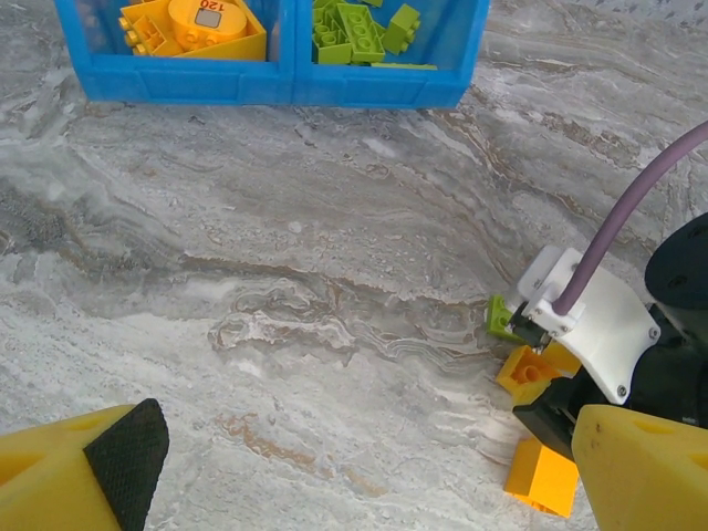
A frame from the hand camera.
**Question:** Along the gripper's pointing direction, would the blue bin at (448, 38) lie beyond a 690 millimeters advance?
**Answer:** no

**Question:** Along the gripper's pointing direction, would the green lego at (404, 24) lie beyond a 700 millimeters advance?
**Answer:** no

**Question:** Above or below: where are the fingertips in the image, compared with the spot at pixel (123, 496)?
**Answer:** above

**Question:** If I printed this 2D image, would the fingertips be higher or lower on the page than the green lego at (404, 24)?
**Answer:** lower

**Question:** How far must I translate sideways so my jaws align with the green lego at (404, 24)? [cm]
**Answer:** right: 3.7

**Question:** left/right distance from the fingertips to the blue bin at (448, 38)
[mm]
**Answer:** right: 73

